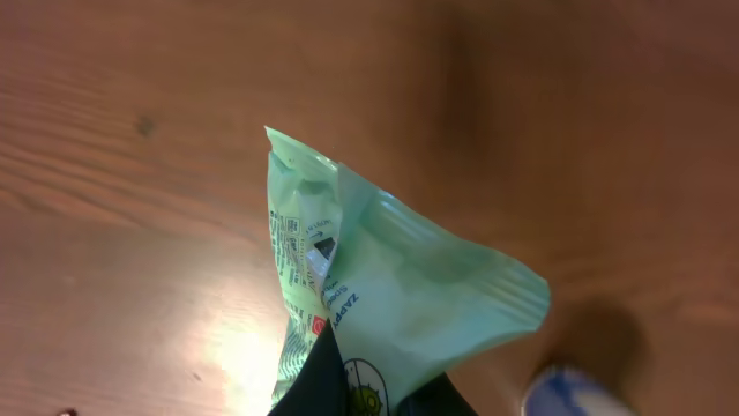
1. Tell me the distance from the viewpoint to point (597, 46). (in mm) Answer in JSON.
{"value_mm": 300}
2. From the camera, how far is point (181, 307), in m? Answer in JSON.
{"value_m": 0.318}
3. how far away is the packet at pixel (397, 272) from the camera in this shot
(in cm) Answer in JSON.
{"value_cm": 8.0}
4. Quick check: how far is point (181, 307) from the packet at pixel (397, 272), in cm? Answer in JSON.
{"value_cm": 29.8}
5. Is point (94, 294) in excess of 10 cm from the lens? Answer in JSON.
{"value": true}
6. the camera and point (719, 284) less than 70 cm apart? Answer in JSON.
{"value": true}
